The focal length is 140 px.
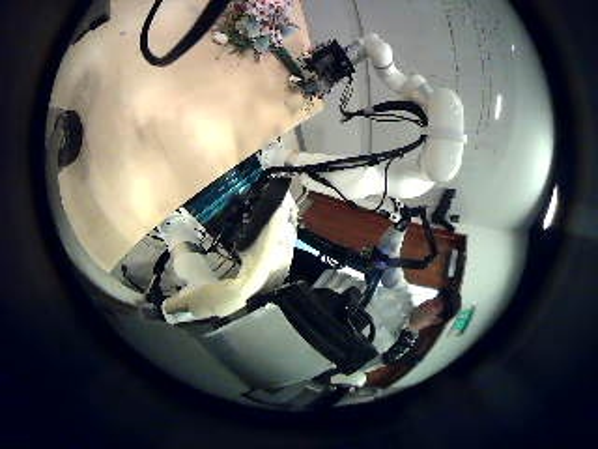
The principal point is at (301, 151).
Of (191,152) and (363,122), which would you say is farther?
(363,122)

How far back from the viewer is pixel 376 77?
33.84 inches

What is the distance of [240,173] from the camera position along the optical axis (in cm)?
50.3

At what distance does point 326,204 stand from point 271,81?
163.9 cm

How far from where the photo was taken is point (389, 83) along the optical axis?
379 mm

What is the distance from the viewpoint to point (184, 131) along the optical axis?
11.79 inches

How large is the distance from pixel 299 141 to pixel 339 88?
32.61 inches

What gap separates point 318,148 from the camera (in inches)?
63.77

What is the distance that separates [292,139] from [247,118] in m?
1.233

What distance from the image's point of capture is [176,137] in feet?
0.938

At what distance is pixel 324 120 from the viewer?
53.59 inches

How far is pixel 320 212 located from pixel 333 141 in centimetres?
90.7

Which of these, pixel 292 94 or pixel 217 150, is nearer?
pixel 217 150

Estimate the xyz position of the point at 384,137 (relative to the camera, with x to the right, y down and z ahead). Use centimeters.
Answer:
(68.4, -12.2, 106.3)

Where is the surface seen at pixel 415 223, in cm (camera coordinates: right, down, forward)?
(123.7, 76.8, 114.5)

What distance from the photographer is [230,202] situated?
49.0 centimetres

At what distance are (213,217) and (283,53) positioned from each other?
663 mm

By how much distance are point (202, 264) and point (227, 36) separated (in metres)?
0.612

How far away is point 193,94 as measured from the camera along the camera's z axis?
0.299m

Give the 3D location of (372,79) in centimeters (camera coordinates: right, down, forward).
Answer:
(51.8, -52.6, 88.4)

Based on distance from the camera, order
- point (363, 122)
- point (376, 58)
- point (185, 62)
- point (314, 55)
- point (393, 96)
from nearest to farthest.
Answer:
point (185, 62)
point (376, 58)
point (314, 55)
point (393, 96)
point (363, 122)

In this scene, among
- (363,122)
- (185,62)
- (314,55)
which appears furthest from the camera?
(363,122)

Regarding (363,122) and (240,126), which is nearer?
(240,126)
